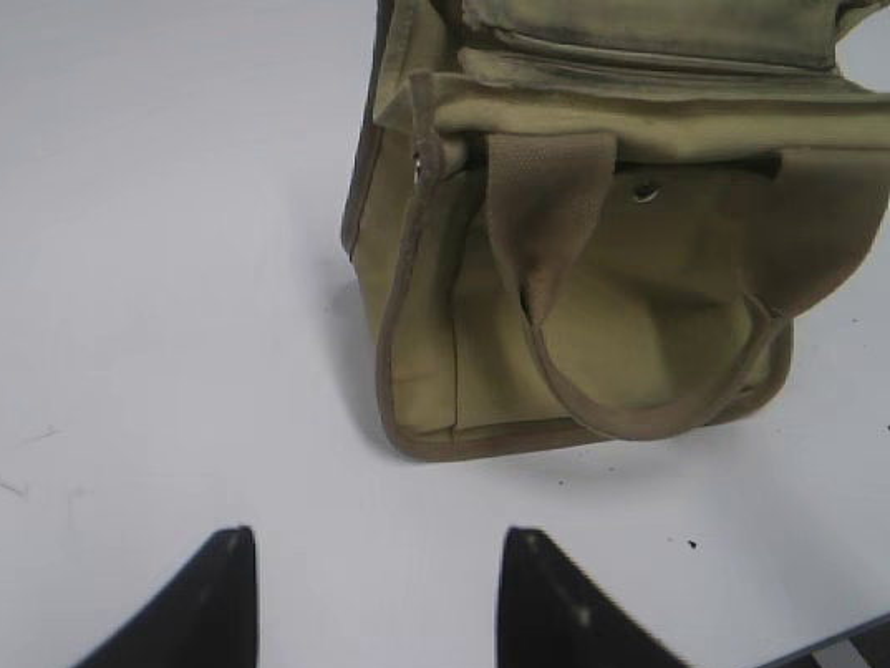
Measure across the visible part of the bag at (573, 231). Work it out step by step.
Actual size: about 23.8 cm
Endpoints: (342, 231), (877, 231)
Size in the image = 877 - 342 = 535 px
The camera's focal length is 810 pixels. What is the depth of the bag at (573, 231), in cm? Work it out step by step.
Distance from the camera = focal length * actual size / size in the image = 810 * 23.8 / 535 = 36.0 cm
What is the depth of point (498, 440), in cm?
41.4
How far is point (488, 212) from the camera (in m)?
0.318
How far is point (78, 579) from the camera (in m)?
0.376
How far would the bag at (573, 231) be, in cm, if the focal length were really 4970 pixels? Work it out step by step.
Distance from the camera = focal length * actual size / size in the image = 4970 * 23.8 / 535 = 221.1 cm
